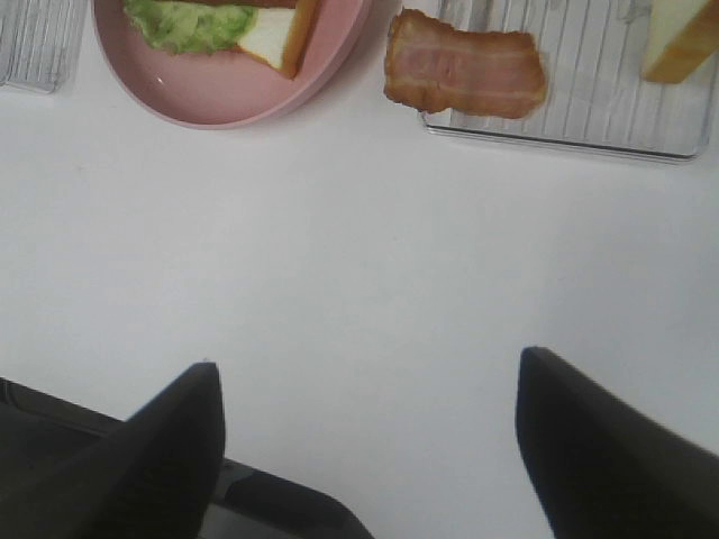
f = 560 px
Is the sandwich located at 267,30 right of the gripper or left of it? left
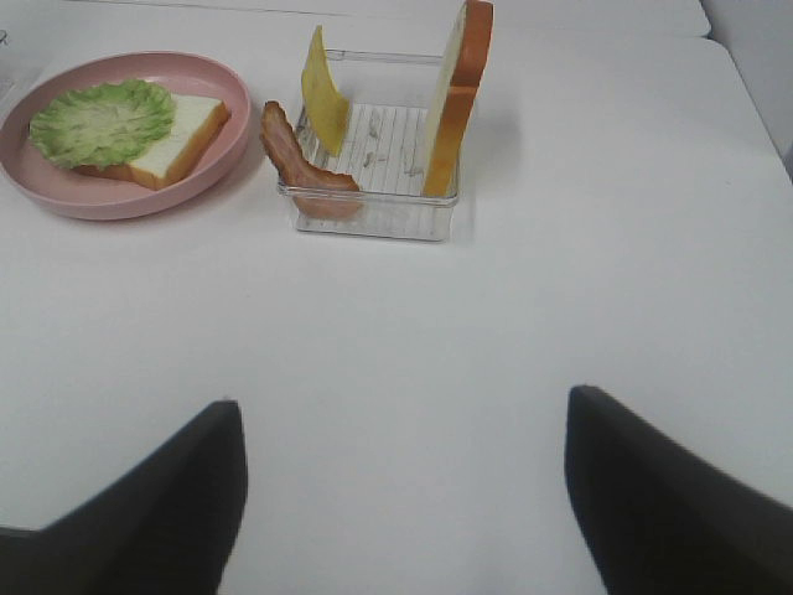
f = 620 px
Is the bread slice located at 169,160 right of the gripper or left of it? left
